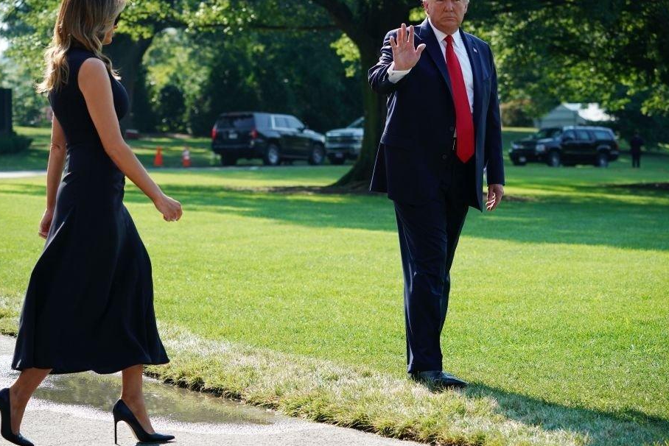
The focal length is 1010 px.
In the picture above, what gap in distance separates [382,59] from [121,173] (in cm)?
173

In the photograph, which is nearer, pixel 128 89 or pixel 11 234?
pixel 11 234

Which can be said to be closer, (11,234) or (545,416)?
(545,416)

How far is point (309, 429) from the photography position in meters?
4.58

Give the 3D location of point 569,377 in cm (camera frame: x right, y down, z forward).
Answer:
(129, 85, 555)

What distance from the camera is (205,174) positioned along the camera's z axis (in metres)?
29.8

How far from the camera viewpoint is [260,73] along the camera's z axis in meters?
55.5

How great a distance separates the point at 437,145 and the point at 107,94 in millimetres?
1911

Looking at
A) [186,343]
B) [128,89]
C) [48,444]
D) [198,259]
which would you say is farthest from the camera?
[128,89]

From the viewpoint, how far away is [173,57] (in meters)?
67.3

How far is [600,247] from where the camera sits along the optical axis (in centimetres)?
1219

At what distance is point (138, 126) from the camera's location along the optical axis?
2434 inches

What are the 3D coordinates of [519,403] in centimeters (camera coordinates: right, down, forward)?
(89, 87, 489)

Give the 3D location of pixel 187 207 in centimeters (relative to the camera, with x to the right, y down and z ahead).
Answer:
(-253, -26, 1734)

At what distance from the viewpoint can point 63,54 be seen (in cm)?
420

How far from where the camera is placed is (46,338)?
420 centimetres

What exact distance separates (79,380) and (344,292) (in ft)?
10.8

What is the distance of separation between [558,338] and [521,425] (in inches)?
90.9

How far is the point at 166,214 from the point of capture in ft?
13.8

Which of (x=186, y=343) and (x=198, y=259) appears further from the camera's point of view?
(x=198, y=259)

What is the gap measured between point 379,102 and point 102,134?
19.5 m

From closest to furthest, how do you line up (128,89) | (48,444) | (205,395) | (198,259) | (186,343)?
(48,444)
(205,395)
(186,343)
(198,259)
(128,89)

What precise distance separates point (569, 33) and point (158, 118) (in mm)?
41784
